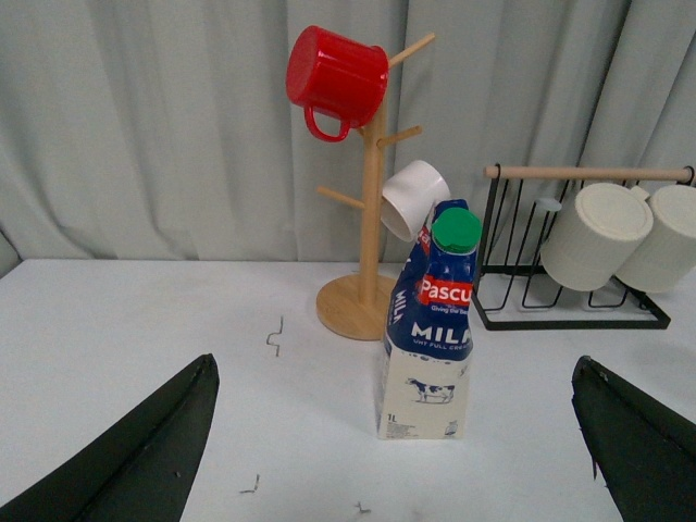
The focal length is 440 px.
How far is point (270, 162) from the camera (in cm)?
53.5
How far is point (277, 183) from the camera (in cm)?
55.1
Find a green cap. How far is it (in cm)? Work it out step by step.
Pixel: (458, 228)
Edge pixels: (437, 217), (475, 243)
Size in the image = √((475 - 437)² + (243 - 217)²) = 46 px
Real size ≈ 3.0 cm
Distance from the camera = focal length · real size / size in the image = 440 · 3.0 / 46 = 28.7 cm
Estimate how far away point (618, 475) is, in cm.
8.5
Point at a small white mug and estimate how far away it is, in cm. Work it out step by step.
Pixel: (417, 187)
Edge pixels: (386, 226), (435, 169)
Size in the image = √((435 - 386)² + (226 - 169)²) = 75 px
Real size ≈ 8.3 cm
Distance from the camera = focal length · real size / size in the image = 440 · 8.3 / 75 = 48.7 cm
